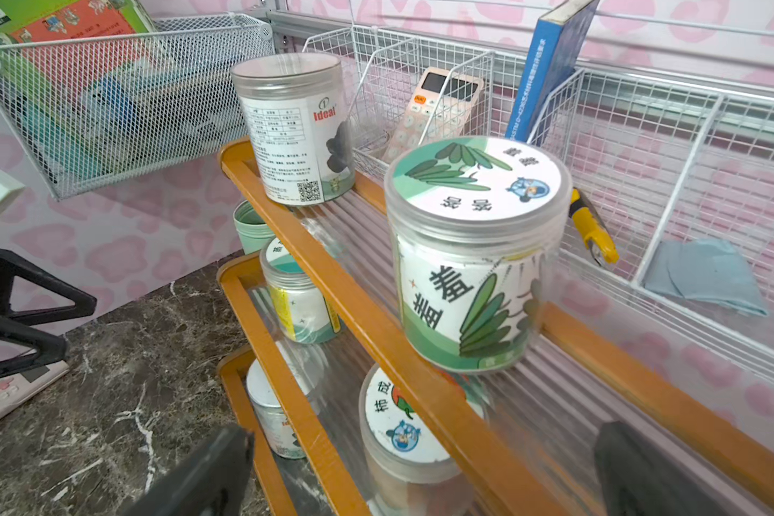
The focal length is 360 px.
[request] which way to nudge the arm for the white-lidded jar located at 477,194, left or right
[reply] right
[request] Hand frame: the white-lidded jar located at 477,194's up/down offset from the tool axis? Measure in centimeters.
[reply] up 3.6 cm
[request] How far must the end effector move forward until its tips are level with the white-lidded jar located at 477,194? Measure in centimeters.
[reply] ~8.1 cm
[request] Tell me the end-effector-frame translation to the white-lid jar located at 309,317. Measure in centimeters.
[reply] left 11.0 cm, down 13.5 cm, forward 22.3 cm
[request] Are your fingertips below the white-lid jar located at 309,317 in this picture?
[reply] yes
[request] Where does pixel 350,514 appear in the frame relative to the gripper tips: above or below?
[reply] below
